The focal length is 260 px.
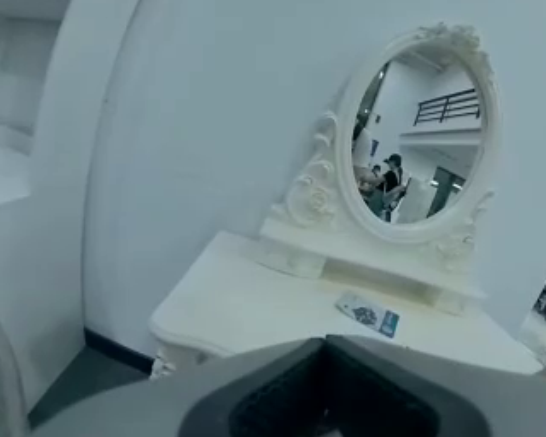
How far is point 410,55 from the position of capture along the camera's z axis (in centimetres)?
60.5

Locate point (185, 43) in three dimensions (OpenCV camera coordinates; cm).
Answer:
(-28.5, -52.3, 69.0)

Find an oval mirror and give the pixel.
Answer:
[413,134]

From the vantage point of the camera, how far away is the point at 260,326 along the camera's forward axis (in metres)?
0.45

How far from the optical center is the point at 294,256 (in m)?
0.64

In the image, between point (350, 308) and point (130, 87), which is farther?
point (130, 87)

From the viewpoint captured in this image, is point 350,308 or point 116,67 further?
point 116,67

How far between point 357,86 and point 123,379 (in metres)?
1.48

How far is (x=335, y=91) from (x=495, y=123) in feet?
1.80

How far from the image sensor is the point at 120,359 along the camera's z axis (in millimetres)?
1052

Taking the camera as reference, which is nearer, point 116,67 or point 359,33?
point 359,33

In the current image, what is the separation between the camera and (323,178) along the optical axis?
0.70 metres

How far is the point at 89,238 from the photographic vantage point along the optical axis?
88.4 cm

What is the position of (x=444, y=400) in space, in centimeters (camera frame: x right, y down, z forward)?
(4.3, 5.0, 5.1)

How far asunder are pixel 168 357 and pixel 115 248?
24.55 inches

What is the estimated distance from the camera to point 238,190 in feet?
2.58

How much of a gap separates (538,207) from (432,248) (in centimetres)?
52.5

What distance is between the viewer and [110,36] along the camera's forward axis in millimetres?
634
